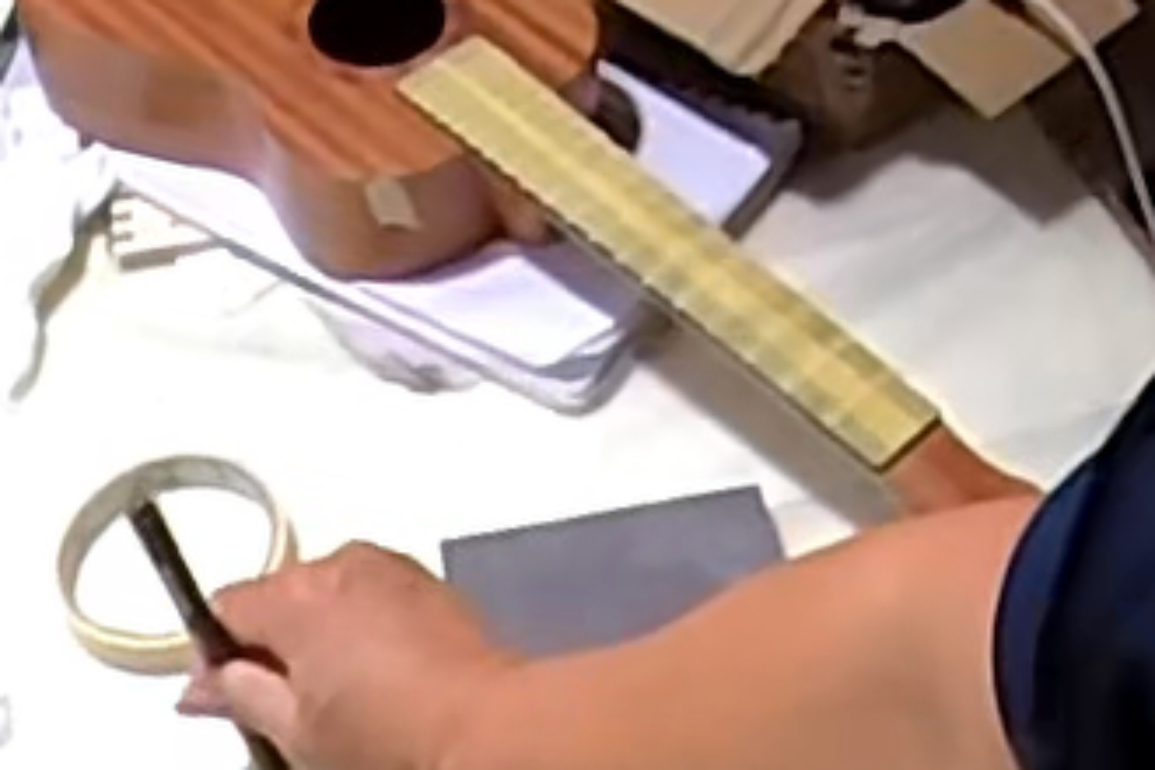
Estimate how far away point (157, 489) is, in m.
0.727
